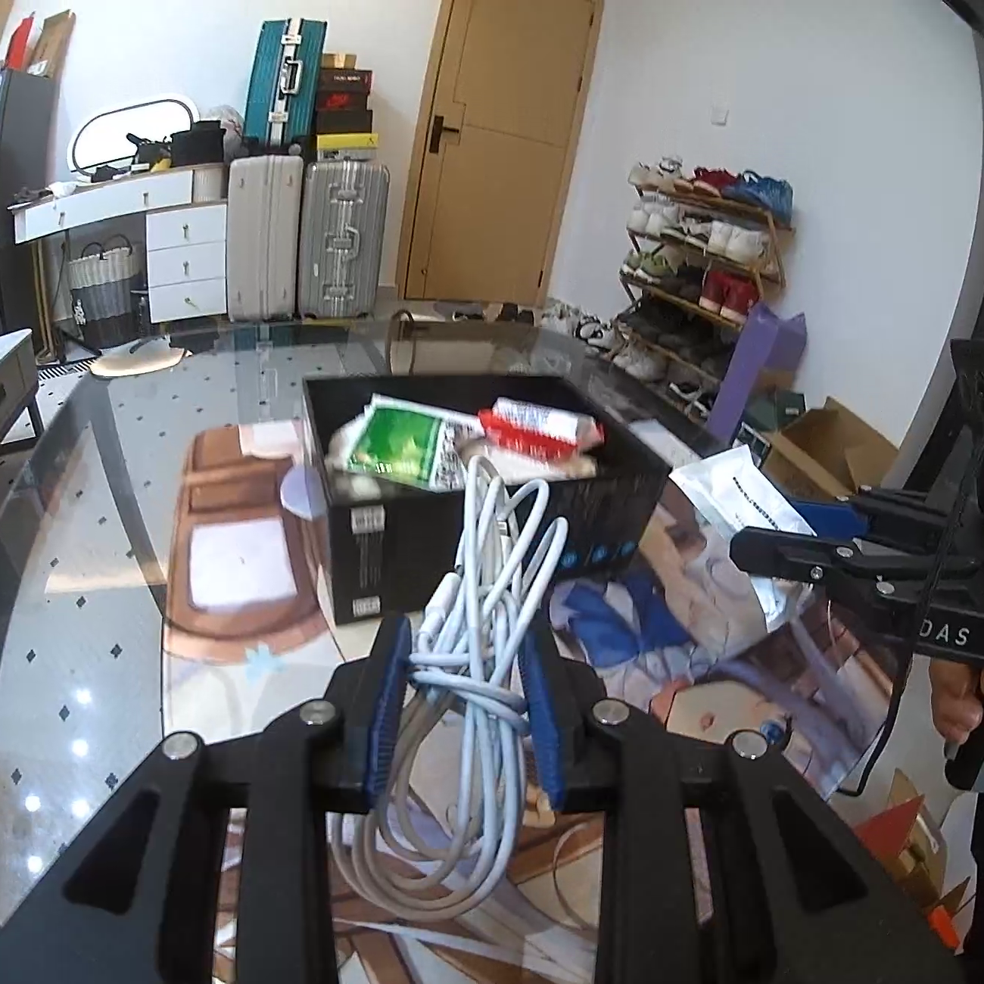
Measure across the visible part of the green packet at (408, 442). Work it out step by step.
True span ≈ 5.3 cm
Edges: (360, 431), (459, 455)
Apparent span = √((459 − 360)² + (455 − 431)²) = 102 px
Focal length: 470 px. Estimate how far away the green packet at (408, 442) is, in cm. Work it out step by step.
Depth = focal length × true span ÷ apparent span = 470 × 5.3 ÷ 102 = 24.4 cm
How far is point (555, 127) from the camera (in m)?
1.948
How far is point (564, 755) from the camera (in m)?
0.071
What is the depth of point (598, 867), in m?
0.134
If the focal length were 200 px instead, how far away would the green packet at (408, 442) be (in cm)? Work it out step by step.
Depth = focal length × true span ÷ apparent span = 200 × 5.3 ÷ 102 = 10.4 cm
